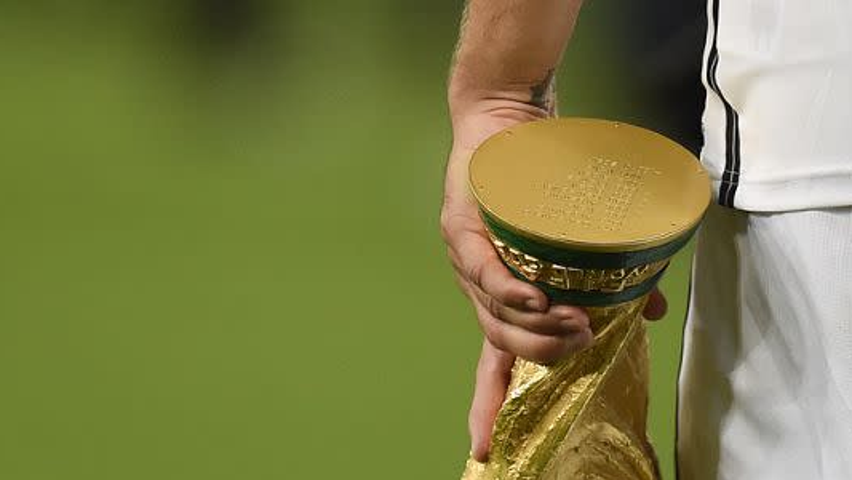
**Question:** How long is the trophy top disc please, in m? Number only.
**Answer:** 0.13

**Question:** Tell me how far into the scene the trophy top disc sits, measured from the camera. Report lengths in m. Number only.
**Answer:** 1.43

